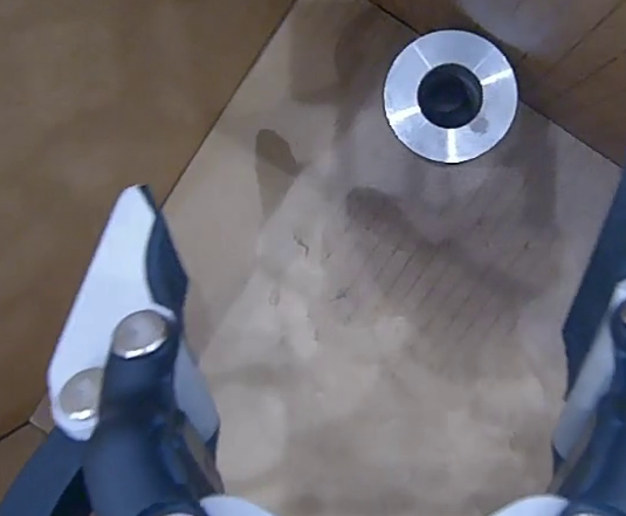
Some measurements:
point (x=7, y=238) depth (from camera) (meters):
0.168
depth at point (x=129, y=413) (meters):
0.083
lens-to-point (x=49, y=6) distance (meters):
0.121
